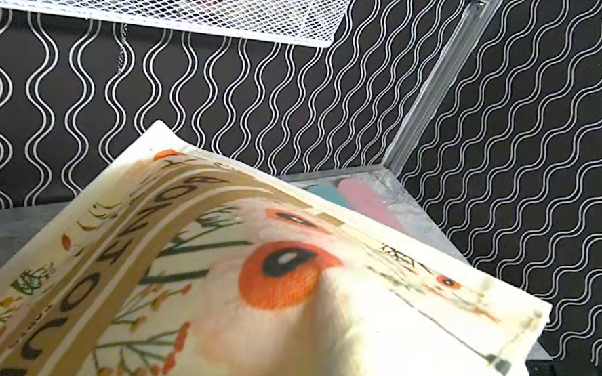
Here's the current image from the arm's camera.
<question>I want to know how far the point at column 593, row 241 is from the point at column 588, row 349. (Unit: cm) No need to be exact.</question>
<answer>18 cm</answer>
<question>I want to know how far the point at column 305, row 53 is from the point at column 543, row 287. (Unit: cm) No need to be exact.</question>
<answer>57 cm</answer>
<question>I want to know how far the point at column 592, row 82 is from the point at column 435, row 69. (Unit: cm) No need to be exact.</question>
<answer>30 cm</answer>
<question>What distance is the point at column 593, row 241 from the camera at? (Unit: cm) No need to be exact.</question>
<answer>71 cm</answer>
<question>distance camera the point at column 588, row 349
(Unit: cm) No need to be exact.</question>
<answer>73 cm</answer>
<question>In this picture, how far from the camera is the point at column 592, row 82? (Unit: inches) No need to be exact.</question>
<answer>28 in</answer>
